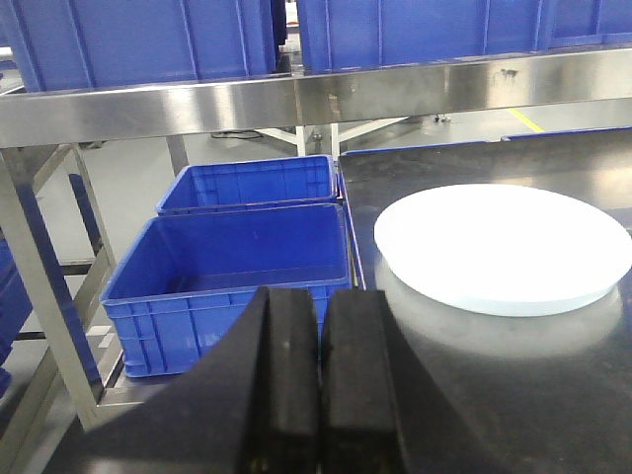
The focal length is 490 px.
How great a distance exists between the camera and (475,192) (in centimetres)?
47.6

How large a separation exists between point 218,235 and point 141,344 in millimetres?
387

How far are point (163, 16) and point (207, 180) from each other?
30.62 inches

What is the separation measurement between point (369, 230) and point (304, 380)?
1.270 ft

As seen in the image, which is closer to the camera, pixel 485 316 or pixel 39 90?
pixel 485 316

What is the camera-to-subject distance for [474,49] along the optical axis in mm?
584

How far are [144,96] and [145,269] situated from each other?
58.1 cm

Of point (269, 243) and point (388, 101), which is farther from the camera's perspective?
point (269, 243)

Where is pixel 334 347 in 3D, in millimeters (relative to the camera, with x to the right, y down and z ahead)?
(6, 24, 91)

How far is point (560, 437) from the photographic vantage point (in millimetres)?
253

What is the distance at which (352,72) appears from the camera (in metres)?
0.569

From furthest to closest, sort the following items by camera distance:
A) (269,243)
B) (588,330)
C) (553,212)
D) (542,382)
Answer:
(269,243)
(553,212)
(588,330)
(542,382)

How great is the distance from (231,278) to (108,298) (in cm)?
33.0

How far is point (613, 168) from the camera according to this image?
0.564 metres

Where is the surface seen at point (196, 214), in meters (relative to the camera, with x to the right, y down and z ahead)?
(-0.258, -0.004, 1.177)

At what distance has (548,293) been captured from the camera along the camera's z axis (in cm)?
32.3

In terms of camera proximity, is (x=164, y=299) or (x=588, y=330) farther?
(x=164, y=299)

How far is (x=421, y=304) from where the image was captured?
0.348m

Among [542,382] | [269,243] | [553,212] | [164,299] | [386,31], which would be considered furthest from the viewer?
[269,243]

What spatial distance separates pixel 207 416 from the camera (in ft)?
0.217

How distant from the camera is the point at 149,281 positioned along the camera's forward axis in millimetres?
1062

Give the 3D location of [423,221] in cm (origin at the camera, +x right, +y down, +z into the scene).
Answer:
(10.8, 0.5, 44.3)

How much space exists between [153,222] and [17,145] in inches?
21.90
